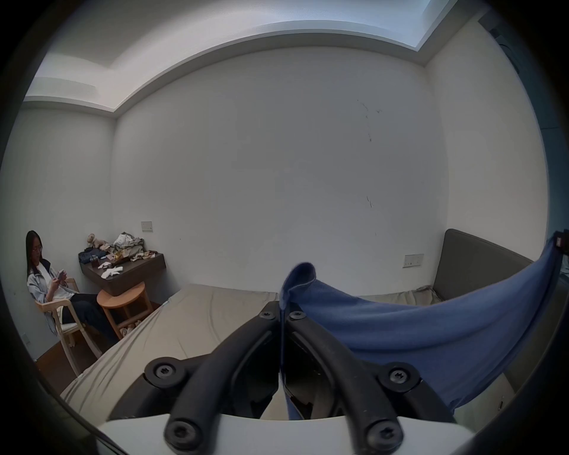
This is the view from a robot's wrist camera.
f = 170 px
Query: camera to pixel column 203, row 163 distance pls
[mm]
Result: Maybe 1021 mm.
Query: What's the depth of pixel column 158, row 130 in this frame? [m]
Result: Pixel column 158, row 130 sits about 1.016 m away.
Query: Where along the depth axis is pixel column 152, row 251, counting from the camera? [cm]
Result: Roughly 125.7 cm from the viewpoint.
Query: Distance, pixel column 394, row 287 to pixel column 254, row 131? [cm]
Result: 143.3 cm
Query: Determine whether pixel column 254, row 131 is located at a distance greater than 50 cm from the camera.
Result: yes
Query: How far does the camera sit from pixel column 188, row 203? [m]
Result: Close to 1.094 m.
